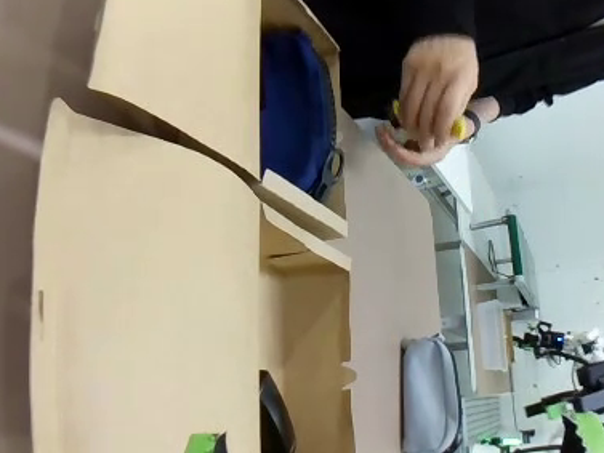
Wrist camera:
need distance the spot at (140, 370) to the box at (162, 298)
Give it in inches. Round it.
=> ~2 inches
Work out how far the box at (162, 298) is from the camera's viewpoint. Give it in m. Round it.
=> ~0.33 meters
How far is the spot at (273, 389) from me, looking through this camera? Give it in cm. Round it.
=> ~50 centimeters
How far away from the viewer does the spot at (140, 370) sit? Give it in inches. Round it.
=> ~12 inches
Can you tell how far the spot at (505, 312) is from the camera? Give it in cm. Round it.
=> ~256 centimeters
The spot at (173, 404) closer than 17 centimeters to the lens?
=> no
